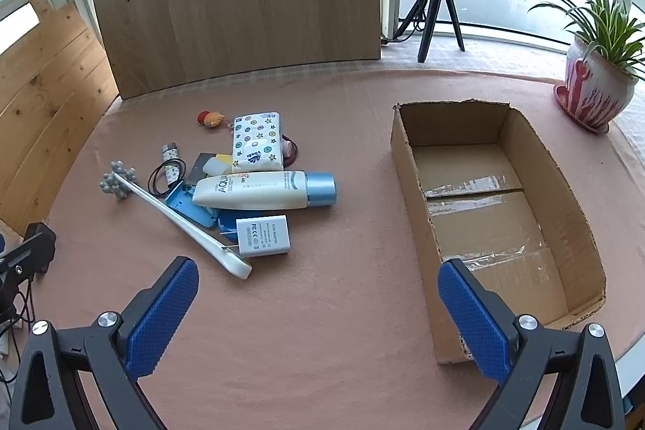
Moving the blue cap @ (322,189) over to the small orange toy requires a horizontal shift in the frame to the left.
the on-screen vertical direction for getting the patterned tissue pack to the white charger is down
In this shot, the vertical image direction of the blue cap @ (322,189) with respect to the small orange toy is down.
